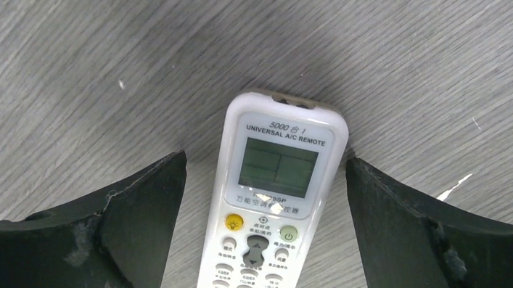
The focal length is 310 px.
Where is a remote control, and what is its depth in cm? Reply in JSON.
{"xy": [285, 134], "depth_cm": 12.3}
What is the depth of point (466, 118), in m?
0.140
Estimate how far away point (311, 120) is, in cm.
12.1
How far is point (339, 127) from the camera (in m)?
0.122
